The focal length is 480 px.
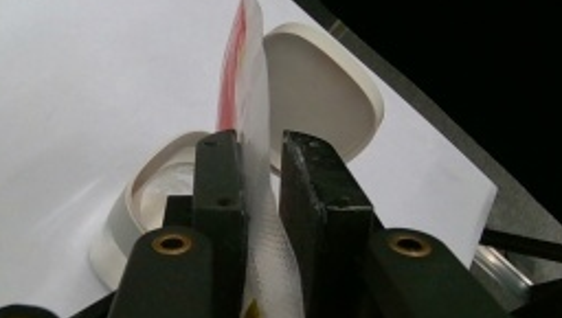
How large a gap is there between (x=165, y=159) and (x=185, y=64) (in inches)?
7.01

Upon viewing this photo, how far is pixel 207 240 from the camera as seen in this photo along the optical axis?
74 mm

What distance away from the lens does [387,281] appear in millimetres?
70

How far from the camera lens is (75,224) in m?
0.30

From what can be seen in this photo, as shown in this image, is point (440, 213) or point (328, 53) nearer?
point (328, 53)

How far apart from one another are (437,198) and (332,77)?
0.993ft

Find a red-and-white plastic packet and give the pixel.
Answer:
[233, 66]

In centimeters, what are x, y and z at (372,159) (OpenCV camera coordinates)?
(8.4, 0.0, 46.5)

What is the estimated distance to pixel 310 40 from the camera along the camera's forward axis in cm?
21.7

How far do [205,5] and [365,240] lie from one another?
41.0cm

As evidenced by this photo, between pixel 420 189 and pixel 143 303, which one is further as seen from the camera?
pixel 420 189

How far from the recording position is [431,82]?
1.27 meters

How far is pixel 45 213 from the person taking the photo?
0.955 ft

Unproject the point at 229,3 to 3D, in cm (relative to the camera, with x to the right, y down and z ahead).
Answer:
(-5.1, -15.2, 46.5)

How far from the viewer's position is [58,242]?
0.29m

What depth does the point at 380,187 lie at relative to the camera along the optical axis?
45.4 centimetres

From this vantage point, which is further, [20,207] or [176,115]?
[176,115]
